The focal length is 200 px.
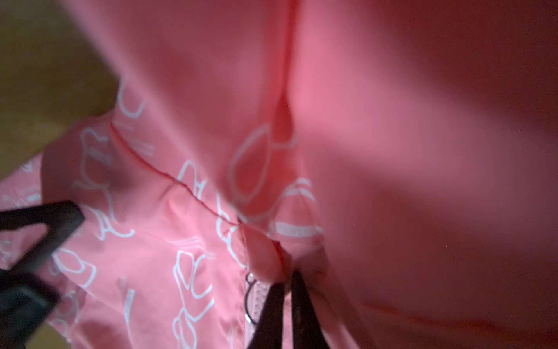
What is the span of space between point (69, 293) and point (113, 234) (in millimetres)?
80

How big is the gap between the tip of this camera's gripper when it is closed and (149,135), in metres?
0.10

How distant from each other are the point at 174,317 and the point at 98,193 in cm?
8.4

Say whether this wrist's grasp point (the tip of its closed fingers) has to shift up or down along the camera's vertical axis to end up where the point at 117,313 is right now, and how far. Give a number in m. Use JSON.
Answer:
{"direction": "down", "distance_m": 0.048}

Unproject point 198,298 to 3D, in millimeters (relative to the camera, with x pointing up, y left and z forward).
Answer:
(-68, 47, 114)

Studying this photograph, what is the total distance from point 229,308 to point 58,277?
13.9 centimetres

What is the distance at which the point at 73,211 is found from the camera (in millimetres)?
116

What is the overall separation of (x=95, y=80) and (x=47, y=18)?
3.11 inches

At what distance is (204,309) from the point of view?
0.371 ft

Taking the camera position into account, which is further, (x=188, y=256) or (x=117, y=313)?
(x=117, y=313)

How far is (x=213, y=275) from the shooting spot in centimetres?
10.9

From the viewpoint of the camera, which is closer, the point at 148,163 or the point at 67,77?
the point at 148,163

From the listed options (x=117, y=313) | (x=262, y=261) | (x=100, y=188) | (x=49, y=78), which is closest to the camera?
(x=262, y=261)

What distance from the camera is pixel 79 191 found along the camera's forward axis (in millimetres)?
116

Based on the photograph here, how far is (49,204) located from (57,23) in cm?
14.6

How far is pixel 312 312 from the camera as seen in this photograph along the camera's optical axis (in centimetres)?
7.0

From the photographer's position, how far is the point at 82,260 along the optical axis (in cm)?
12.6

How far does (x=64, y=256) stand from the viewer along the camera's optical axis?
0.13 metres

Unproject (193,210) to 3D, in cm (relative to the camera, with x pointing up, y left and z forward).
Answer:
(-1.9, 4.6, 10.6)

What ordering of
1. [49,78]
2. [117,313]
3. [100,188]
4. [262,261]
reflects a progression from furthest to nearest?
[49,78] → [117,313] → [100,188] → [262,261]

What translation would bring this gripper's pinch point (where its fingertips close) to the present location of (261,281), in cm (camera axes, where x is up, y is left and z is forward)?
(0.4, 0.9, -0.4)

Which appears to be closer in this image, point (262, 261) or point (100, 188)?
point (262, 261)

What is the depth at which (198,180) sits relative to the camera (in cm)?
10.5

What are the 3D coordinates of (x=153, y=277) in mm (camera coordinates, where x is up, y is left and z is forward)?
(-61, 78, 122)

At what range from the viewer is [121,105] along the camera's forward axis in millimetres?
110
